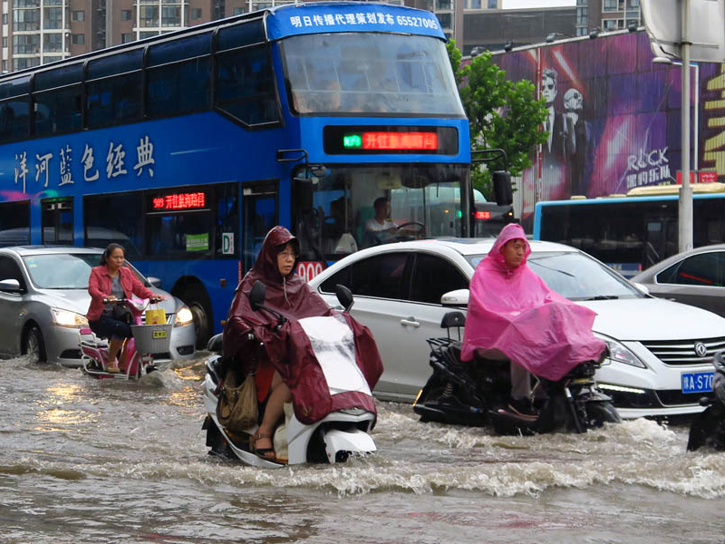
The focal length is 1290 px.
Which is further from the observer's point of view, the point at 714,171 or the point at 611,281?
the point at 714,171

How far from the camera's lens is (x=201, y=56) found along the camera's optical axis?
57.3 ft

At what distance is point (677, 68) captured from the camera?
178 ft

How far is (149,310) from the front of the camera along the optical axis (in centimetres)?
1320

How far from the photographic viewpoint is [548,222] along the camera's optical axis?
30063mm

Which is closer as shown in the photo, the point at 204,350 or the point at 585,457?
the point at 585,457

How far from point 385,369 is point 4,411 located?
3.36 m

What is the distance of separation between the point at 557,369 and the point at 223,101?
9593 mm

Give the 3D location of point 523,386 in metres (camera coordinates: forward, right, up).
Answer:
(8.70, 1.09, -0.78)

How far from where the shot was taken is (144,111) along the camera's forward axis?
18500 millimetres

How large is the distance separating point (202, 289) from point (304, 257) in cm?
285

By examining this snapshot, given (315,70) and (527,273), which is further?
(315,70)

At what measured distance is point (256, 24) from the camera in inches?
647

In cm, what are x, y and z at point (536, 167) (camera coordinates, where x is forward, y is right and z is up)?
(6141, 833, 500)

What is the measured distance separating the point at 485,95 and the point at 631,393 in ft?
131

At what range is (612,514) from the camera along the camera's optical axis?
20.7 feet

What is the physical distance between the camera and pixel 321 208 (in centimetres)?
1553

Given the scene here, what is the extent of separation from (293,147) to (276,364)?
843 cm

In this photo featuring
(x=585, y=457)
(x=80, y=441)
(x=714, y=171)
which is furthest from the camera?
(x=714, y=171)

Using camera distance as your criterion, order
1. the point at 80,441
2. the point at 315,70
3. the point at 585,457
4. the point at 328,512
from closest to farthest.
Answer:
1. the point at 328,512
2. the point at 585,457
3. the point at 80,441
4. the point at 315,70

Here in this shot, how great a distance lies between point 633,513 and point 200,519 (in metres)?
2.12

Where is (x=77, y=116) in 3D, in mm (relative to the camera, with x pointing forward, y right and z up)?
(20172, -4470, 2438)

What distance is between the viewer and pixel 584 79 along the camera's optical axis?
193 ft
